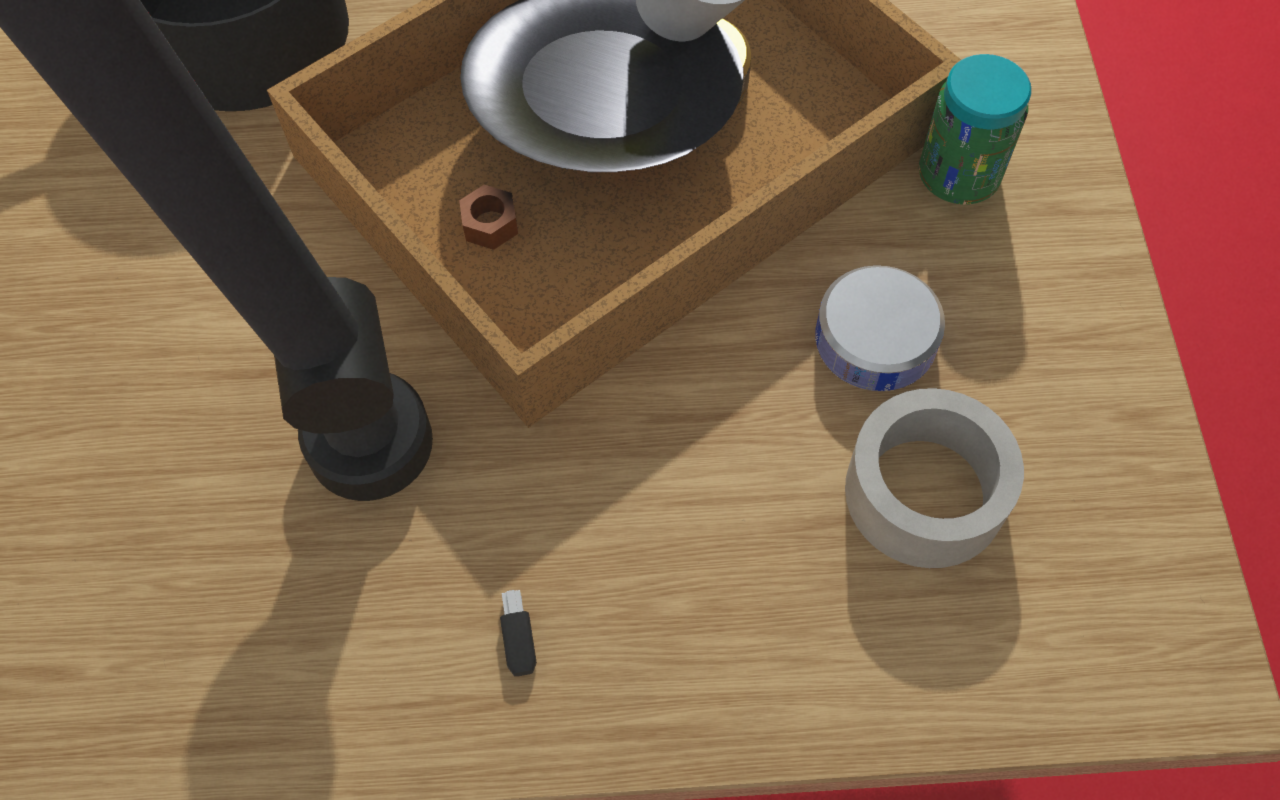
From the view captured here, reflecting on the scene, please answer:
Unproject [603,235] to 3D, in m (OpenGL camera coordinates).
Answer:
(-0.027, 0.121, -0.940)

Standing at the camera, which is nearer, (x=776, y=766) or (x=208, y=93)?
(x=776, y=766)

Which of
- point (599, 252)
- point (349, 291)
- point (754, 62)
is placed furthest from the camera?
point (754, 62)

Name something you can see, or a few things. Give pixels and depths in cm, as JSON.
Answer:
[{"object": "plug", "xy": [517, 635], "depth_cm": 79.1}, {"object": "jar", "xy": [975, 128], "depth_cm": 87.7}]

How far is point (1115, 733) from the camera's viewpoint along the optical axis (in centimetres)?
77.2

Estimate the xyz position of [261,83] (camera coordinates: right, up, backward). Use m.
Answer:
(-0.289, 0.242, -0.979)

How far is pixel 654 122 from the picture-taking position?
92.2 cm

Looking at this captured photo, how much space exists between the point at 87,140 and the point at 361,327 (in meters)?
0.40

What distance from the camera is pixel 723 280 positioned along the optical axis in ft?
2.98

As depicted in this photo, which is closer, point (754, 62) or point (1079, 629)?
point (1079, 629)

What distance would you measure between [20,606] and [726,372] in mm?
485

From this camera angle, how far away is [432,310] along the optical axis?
0.90 m

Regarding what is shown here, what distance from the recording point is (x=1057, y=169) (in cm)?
96.7

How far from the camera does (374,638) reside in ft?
2.64

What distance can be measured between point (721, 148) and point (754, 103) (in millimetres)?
51

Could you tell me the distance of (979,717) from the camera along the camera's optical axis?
77.7cm

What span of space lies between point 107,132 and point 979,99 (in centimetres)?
57.2

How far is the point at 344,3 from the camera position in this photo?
102.6 centimetres
